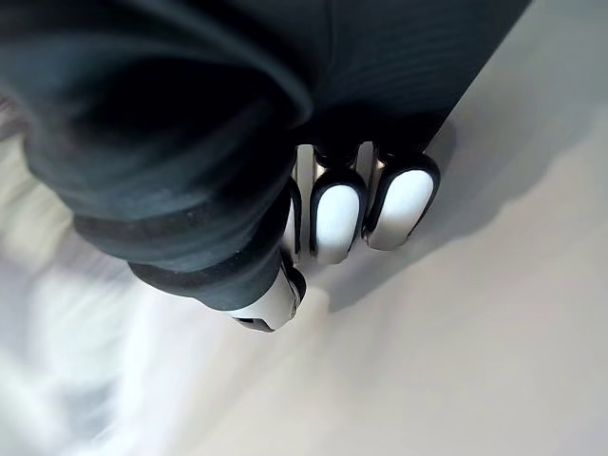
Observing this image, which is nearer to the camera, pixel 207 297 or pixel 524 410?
pixel 207 297

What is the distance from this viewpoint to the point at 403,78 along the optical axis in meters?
0.062

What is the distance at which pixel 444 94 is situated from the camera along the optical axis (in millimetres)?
67

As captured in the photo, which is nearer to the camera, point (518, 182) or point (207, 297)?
point (207, 297)

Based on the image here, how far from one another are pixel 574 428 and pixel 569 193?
0.276ft

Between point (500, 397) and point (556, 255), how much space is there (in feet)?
0.189

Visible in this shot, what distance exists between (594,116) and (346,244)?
0.373 feet

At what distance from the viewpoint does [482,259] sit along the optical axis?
11.7 centimetres

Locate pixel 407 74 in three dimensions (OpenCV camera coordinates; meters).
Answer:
(0.024, -0.036, 0.062)

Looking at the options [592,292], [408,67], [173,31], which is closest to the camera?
[173,31]

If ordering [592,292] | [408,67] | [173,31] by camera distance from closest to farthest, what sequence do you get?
1. [173,31]
2. [408,67]
3. [592,292]

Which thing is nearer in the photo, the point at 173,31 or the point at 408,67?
the point at 173,31

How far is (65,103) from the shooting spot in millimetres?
39

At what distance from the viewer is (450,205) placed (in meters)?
0.124

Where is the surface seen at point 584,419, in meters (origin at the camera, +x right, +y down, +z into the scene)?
(0.096, 0.060, 0.093)

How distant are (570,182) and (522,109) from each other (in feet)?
0.120

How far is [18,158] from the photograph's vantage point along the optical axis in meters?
0.247

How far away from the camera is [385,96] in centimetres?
6.6

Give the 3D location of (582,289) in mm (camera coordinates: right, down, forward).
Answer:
(103, 18, 103)

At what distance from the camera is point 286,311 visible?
0.320 ft

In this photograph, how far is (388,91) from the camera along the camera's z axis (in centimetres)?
6.5

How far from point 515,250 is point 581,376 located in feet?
0.156
